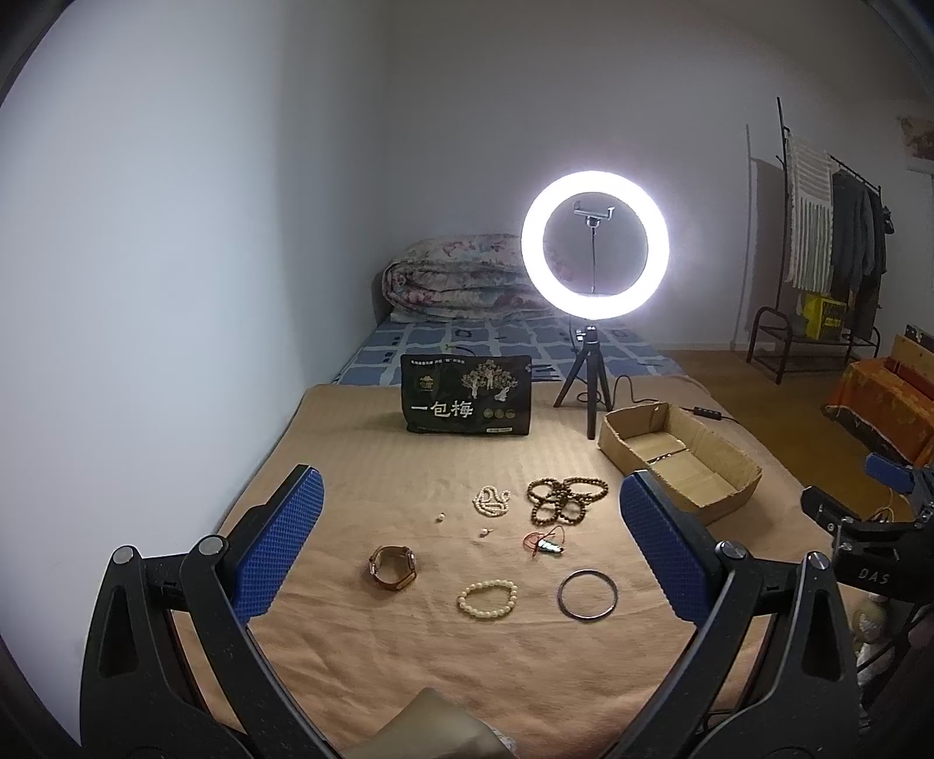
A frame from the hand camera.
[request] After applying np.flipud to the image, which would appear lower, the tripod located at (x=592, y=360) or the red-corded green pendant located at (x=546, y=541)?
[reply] the tripod
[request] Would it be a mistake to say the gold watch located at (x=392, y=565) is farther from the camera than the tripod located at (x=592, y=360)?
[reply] yes
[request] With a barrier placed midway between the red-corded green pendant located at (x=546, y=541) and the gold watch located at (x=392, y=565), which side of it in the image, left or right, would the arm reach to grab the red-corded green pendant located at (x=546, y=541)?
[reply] right
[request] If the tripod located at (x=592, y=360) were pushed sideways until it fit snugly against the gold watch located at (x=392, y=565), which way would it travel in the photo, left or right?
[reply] left
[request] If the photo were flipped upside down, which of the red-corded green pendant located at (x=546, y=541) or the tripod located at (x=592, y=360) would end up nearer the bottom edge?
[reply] the tripod
